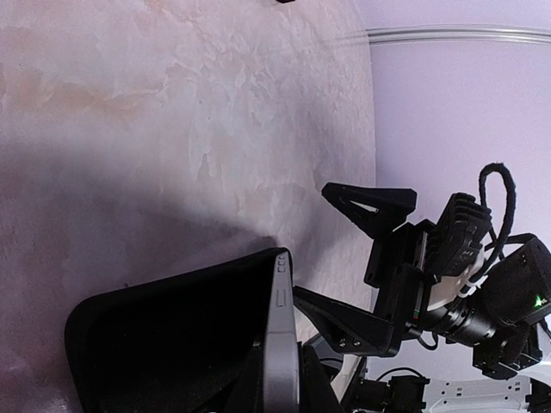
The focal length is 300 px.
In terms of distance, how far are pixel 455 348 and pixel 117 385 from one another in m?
0.785

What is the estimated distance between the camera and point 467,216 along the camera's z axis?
0.480ft

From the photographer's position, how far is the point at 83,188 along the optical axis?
0.268 ft

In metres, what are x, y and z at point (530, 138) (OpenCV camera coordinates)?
(0.573, -0.154, 0.506)

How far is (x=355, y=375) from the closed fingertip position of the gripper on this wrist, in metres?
0.538

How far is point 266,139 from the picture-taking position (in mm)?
188

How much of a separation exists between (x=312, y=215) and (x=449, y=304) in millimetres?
138

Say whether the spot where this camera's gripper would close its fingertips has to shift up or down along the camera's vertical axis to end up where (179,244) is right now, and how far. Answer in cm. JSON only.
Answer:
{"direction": "up", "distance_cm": 3.5}

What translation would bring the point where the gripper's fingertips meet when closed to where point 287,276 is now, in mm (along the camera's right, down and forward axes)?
(3, -21, 33)

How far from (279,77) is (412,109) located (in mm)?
549

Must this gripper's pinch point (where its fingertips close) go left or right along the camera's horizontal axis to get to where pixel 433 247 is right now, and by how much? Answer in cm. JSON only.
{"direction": "right", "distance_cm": 10.5}

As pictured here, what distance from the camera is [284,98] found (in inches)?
8.25

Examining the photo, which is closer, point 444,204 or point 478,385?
point 478,385

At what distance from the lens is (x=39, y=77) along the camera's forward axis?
63 mm

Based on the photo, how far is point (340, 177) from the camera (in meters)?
0.352

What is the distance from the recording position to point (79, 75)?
0.076 meters

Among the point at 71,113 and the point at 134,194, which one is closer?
the point at 71,113

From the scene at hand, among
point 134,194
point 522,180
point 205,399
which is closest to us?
point 134,194

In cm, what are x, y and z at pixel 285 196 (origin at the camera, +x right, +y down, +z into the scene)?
(0.6, -0.7, 21.4)

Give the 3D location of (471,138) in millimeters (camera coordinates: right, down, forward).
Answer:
(437, -155, 575)

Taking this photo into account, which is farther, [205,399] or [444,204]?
[444,204]

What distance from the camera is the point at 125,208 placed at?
97 mm

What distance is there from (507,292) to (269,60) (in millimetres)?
250

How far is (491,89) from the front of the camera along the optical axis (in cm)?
54.2

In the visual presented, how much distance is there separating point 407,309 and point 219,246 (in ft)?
0.455

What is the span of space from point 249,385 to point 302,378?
0.046 feet

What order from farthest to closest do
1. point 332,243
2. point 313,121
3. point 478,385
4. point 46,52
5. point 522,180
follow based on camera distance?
point 522,180, point 478,385, point 332,243, point 313,121, point 46,52
